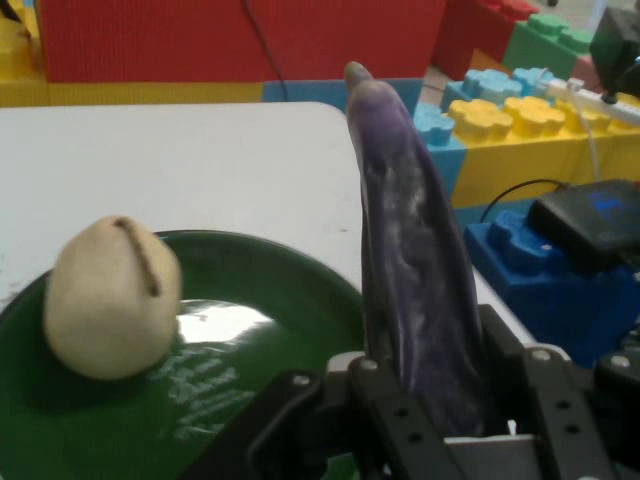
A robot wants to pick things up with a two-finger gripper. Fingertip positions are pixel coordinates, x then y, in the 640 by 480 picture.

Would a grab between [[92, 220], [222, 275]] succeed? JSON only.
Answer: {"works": false, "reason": "slips"}

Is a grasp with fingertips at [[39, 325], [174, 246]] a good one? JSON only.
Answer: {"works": false, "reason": "slips"}

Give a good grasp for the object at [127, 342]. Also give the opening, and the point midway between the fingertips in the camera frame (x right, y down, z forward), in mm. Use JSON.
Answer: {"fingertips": [[51, 245], [184, 311]], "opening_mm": 86, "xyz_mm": [-107, 20, 319]}

